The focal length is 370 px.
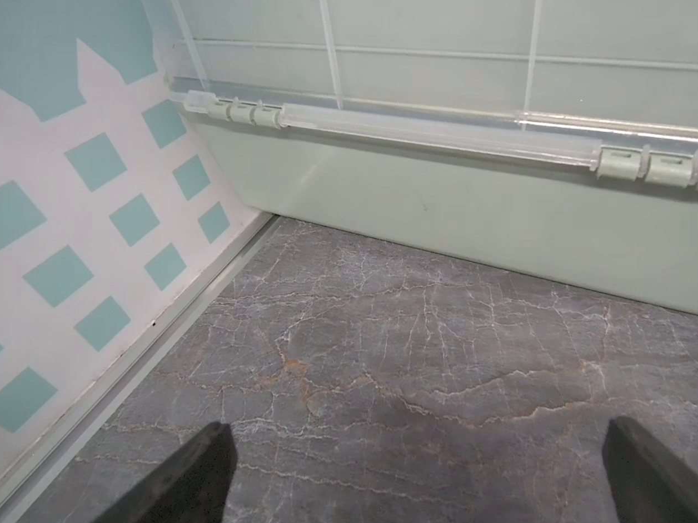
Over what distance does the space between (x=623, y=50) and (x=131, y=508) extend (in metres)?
0.195

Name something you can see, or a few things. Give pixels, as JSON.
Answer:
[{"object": "clear lid", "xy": [435, 93]}]

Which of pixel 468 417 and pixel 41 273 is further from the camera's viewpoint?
pixel 41 273

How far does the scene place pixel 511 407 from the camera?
0.196 metres

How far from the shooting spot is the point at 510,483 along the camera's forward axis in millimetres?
174

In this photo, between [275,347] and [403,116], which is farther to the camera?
[275,347]

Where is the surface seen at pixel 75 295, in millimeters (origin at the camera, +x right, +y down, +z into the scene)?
(-183, 20, 298)

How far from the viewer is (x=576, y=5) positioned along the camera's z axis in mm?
127

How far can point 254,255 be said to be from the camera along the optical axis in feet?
1.059

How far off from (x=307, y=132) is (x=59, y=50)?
0.510 ft

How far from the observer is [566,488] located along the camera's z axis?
0.166m

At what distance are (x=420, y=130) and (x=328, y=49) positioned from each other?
2.52 inches

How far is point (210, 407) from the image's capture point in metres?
0.238

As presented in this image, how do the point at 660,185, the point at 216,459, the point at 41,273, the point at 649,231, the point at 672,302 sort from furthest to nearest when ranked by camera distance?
1. the point at 41,273
2. the point at 672,302
3. the point at 649,231
4. the point at 660,185
5. the point at 216,459

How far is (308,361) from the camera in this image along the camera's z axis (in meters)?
0.244

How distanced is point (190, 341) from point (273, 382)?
7.0 centimetres

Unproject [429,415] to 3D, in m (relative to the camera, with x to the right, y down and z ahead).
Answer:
(0.045, 0.078, 0.204)

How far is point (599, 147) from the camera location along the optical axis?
0.146 meters
